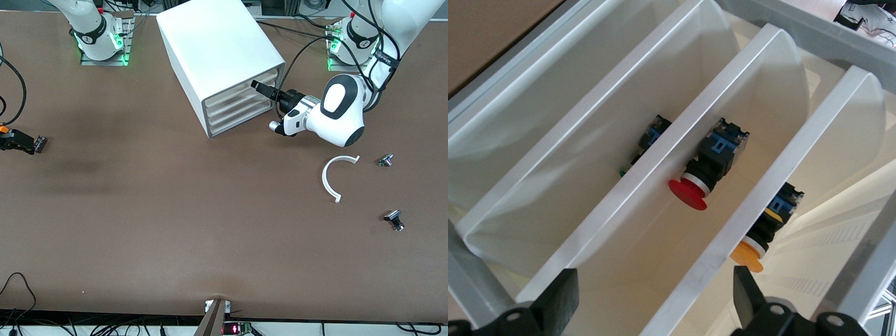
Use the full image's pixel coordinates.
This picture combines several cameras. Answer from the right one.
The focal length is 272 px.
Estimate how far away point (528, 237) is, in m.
0.222
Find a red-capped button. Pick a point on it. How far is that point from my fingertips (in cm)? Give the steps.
Where the fingertips would meet: pixel (657, 273), depth ≈ 16.4 cm
Red-capped button: pixel (688, 195), depth ≈ 22.2 cm
Forward = object depth - fingertip depth = 22.2 - 16.4 = 5.8 cm
Right of the fingertips ≈ 2.2 cm
Down from the fingertips ≈ -4.3 cm
Distance = √(forward² + right² + down²) = √(5.8² + 2.2² + (-4.3)²) = 7.5 cm
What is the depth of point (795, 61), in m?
0.204
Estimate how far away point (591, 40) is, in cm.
23.7
